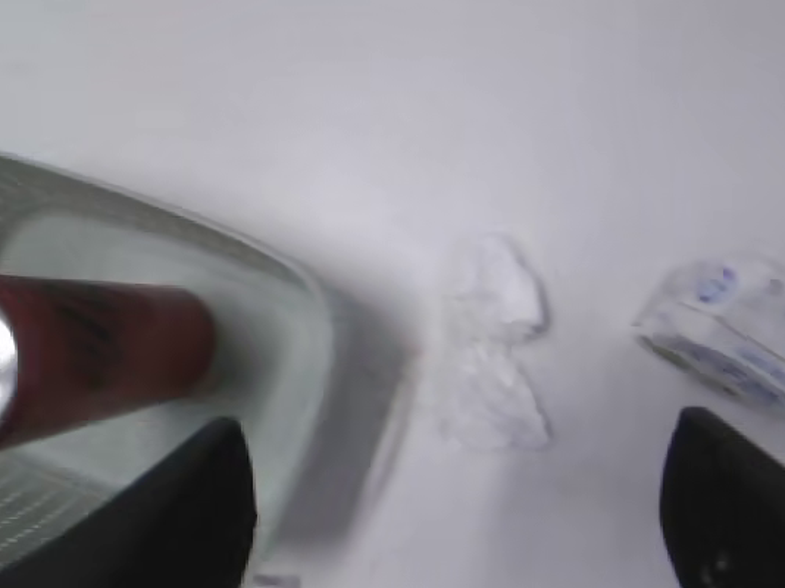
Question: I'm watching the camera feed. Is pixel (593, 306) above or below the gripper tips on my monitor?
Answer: above

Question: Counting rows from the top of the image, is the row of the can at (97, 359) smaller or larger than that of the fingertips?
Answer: smaller

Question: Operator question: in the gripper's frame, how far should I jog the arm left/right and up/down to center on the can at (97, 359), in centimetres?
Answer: left by 11.9 cm, then down by 3.9 cm

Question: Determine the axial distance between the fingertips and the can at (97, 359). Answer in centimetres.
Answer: about 12.0 cm

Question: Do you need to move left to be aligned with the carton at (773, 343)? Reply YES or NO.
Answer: NO

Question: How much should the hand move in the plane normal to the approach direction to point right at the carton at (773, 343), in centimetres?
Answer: right by 10.4 cm, then down by 3.1 cm

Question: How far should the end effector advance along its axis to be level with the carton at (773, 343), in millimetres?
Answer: about 110 mm

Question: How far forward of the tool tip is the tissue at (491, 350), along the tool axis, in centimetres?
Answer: about 19.2 cm

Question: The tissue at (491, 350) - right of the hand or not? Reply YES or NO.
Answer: YES

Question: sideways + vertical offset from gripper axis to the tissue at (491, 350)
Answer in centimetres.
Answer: right by 1.7 cm, then down by 7.3 cm

